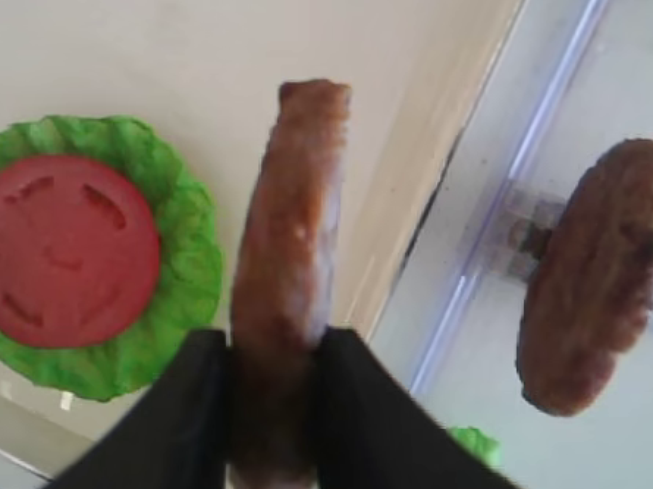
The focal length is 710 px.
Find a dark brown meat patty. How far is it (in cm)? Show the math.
Location: (288, 238)
Opposite edges: (232, 296), (329, 305)
Apparent size = sqrt((329 - 232)^2 + (305 - 296)^2) = 97 px
Actual size: about 1.5 cm
Distance = focal length * actual size / apparent size = 710 * 1.5 / 97 = 11.0 cm
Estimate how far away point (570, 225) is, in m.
0.26
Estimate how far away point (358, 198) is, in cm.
29.4
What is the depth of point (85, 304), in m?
0.29
